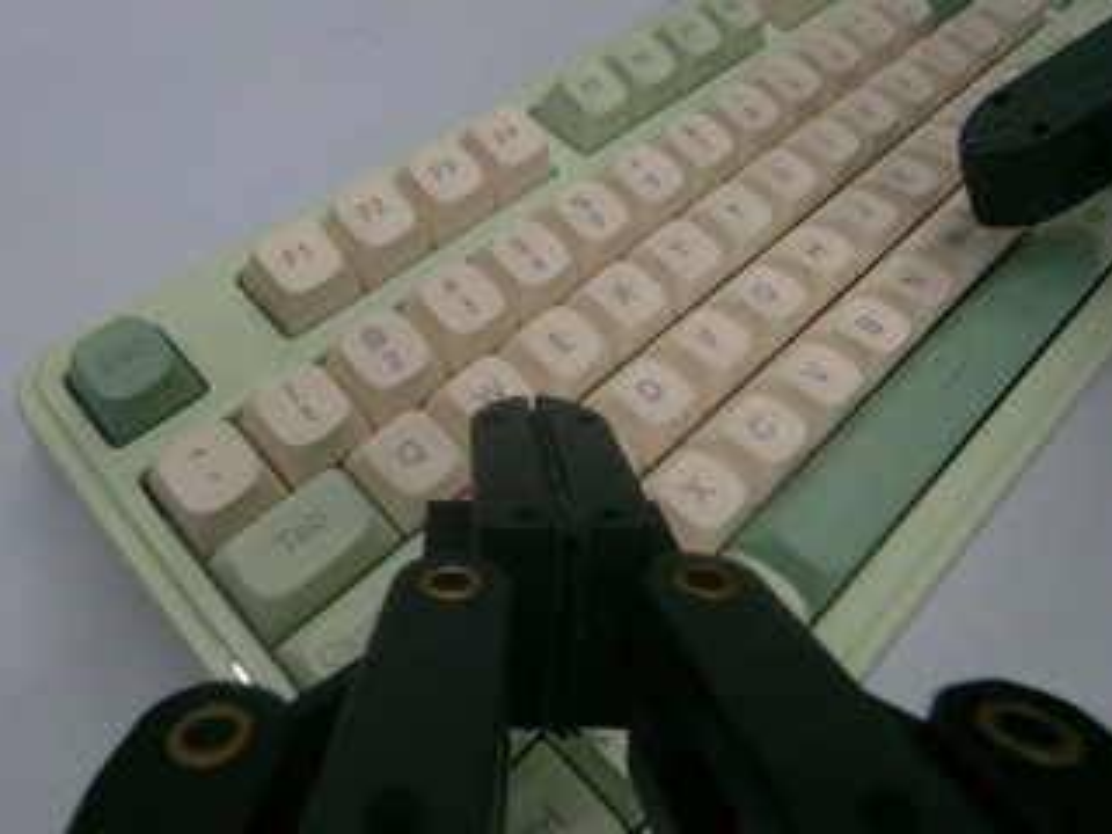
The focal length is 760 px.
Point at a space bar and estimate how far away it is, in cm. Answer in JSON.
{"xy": [828, 516], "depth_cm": 13.0}
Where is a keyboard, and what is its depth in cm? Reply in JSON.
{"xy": [675, 244], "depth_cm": 16.0}
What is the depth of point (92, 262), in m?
0.195
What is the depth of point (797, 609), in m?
0.122
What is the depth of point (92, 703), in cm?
13.7
